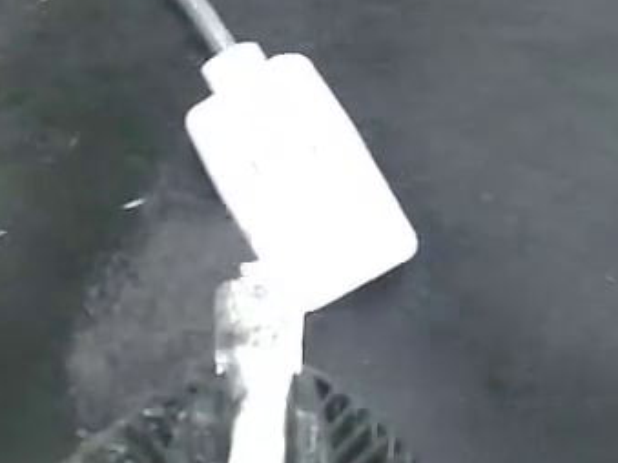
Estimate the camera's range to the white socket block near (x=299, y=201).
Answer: 17.9 cm from the camera.
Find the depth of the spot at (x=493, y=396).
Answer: The depth is 19.9 cm.
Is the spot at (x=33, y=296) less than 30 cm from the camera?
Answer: Yes
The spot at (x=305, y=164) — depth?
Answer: The camera is 17.9 cm from the spot at (x=305, y=164).
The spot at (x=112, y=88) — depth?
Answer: 18.9 cm.
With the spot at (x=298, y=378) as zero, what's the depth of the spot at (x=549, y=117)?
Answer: Roughly 5.9 cm.
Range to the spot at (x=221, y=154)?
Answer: That's 17.9 cm.
